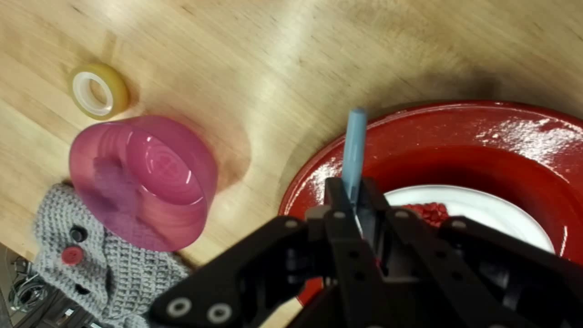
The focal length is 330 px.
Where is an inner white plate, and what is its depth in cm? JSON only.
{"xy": [492, 216], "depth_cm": 22.9}
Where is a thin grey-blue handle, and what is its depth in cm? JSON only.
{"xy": [354, 146], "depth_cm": 15.1}
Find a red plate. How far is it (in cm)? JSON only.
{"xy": [456, 130], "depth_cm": 20.2}
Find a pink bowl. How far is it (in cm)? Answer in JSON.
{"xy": [196, 151], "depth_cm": 25.9}
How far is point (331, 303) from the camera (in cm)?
8.5
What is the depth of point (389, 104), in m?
0.223
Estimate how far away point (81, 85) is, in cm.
27.1
